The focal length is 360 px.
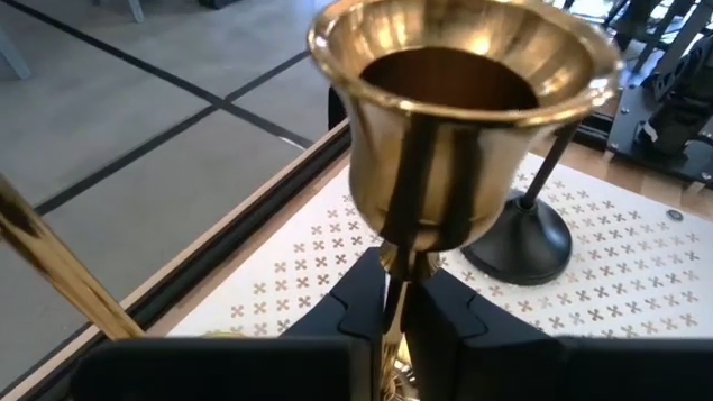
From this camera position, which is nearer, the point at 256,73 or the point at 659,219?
the point at 659,219

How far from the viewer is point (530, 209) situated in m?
0.207

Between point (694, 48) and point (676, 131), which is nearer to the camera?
point (694, 48)

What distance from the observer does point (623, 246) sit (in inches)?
8.55

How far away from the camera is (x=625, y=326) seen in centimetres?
18.3

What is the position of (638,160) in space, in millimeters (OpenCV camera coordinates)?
(389, -56, 493)

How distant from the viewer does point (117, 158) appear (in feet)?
5.799

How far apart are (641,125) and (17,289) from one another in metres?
1.855

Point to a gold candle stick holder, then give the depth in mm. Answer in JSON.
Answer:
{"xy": [460, 121], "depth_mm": 53}

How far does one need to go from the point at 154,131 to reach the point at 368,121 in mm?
2157

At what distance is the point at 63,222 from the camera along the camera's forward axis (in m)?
1.497

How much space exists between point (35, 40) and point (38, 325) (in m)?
2.345

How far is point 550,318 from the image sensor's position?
18.6 cm

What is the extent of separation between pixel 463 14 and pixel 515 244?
151mm

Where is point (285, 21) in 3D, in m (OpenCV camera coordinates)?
(-0.552, -1.397, 2.855)

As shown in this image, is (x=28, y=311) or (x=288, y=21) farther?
(x=288, y=21)

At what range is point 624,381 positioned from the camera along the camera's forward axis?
3.6 centimetres

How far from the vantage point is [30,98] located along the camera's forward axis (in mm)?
2089
